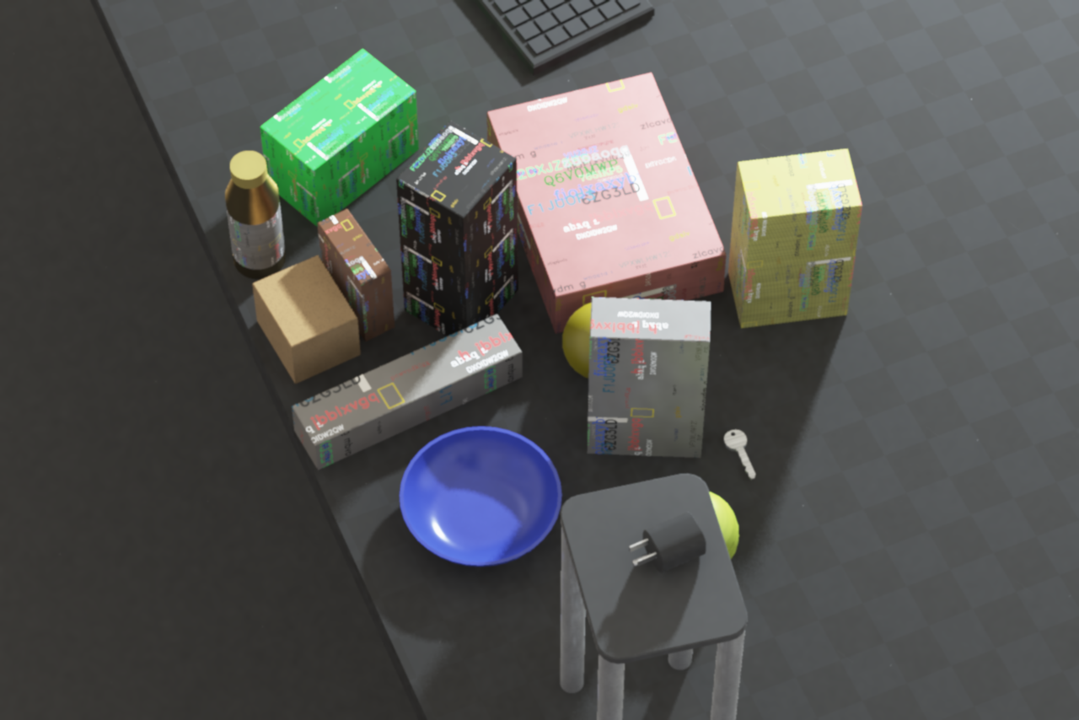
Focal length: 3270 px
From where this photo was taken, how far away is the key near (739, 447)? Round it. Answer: The camera is 2.7 metres from the key near (739, 447).
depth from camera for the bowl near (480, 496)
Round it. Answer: About 2.7 metres from the camera.
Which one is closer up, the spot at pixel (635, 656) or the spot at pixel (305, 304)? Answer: The spot at pixel (635, 656) is in front.
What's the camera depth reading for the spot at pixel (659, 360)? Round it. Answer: The depth is 2.6 metres.
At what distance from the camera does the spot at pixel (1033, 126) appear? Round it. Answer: Looks like 2.9 metres.
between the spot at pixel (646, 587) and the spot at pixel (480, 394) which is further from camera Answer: I'd go with the spot at pixel (480, 394).
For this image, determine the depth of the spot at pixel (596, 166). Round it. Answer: Close to 2.8 metres.
